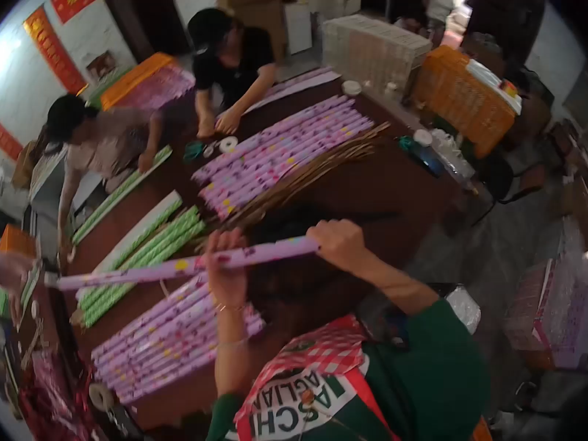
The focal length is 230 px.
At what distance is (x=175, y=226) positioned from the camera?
27.43 inches

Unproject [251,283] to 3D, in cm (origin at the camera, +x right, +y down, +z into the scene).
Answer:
(-12.0, 17.8, 61.2)

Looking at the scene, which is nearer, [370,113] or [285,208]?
[285,208]

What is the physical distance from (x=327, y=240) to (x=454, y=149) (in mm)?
974

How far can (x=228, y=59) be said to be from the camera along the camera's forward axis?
825 millimetres

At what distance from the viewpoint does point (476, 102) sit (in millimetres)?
885

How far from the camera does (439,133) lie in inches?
34.87

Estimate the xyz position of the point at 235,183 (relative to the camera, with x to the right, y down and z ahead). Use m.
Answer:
(-0.198, -0.128, 0.747)

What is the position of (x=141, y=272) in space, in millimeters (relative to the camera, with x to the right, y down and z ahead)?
(-282, 96, 341)

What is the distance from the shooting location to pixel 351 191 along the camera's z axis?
74.0cm

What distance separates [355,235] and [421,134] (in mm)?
744

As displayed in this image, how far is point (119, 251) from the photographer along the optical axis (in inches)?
26.52

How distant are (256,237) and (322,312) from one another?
0.30 m

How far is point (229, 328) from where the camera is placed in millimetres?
366

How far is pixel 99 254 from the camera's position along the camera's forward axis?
671 mm

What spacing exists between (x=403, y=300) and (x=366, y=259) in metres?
0.11

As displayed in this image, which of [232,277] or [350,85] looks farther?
[350,85]

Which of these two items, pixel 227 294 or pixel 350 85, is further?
pixel 350 85

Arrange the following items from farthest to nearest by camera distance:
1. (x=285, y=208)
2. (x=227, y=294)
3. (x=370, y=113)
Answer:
(x=370, y=113)
(x=285, y=208)
(x=227, y=294)

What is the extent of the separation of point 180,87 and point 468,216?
227.6cm

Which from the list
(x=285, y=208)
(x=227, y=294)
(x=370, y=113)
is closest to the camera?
(x=227, y=294)

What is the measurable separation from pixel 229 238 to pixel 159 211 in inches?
19.83

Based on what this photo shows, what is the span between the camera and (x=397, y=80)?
3.534ft
